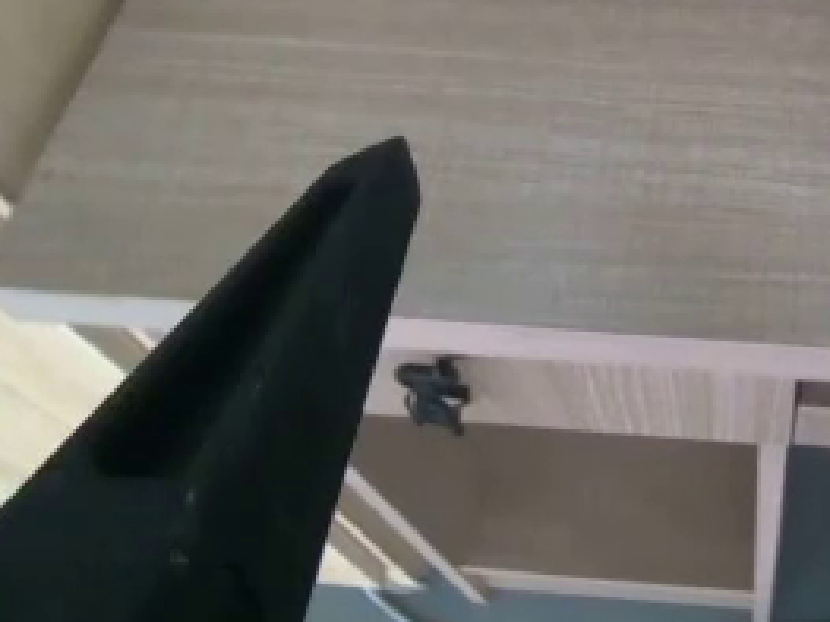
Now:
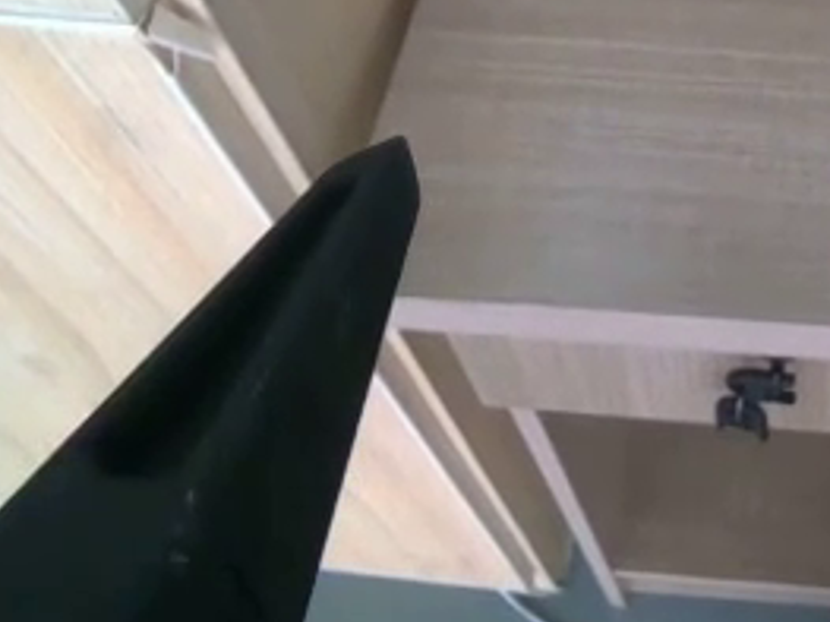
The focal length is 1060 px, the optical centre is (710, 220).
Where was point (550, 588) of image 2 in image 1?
[412, 585]
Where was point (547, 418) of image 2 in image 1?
hidden
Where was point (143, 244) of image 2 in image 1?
out of view
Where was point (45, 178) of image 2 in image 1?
out of view
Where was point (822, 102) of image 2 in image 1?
[501, 99]
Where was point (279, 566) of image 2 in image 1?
on the gripper
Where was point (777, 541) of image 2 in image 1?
[628, 538]
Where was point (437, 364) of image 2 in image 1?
hidden
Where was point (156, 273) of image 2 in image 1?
out of view
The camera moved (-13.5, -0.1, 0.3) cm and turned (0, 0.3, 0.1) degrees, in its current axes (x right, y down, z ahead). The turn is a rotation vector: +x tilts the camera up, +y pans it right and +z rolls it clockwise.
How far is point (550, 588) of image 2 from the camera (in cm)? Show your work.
In image 1: (412, 585)
Lens distortion: small
Corrected for the turn = (412, 585) rotated by (0, -0.3, -0.1) degrees = (407, 586)
Parallax in x = 407 - 550 = -143 px
Pixels from centre = 407 - 710 = -303 px
Depth = (focal length × move right - pixels from centre × move ahead) / parallax = (1060 × (-13.5) - (-303) × 0.3) / (-143) = (-14310 - (-90.9)) / (-143) = -14219.1 / (-143) = 99.4 cm
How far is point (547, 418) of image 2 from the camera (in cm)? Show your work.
In image 1: hidden, so can't triangulate
Depth ≈ 59.3 cm
